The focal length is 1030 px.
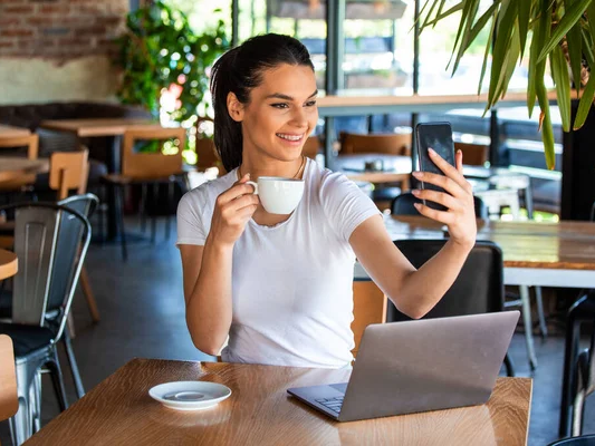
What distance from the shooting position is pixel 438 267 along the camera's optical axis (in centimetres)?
193

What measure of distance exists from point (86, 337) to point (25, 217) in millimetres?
1552

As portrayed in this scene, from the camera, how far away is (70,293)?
3.62 meters

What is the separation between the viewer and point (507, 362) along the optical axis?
3707 mm

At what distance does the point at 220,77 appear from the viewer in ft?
7.65

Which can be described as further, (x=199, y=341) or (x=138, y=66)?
(x=138, y=66)

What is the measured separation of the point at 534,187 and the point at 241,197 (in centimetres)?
648

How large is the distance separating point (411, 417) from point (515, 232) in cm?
222

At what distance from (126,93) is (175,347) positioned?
4722 millimetres

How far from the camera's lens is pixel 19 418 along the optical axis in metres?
2.88

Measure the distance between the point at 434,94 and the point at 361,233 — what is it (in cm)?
331

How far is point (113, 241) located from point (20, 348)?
15.0ft

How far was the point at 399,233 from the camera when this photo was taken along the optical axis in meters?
3.61

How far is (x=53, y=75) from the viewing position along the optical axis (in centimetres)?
911

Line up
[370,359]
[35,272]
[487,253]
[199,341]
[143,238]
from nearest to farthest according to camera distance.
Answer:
[370,359], [199,341], [487,253], [35,272], [143,238]

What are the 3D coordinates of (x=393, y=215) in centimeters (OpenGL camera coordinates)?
(37, 3, -403)

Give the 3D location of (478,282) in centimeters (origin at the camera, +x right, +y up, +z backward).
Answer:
(54, -18, -306)

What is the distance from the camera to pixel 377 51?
5.91 meters

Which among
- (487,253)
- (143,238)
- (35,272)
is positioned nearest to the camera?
(487,253)

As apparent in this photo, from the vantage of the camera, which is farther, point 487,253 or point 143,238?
point 143,238

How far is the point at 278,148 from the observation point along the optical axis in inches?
84.3

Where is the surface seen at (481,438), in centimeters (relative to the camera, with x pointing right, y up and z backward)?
(28, -33, -157)

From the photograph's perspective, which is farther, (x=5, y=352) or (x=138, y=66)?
(x=138, y=66)
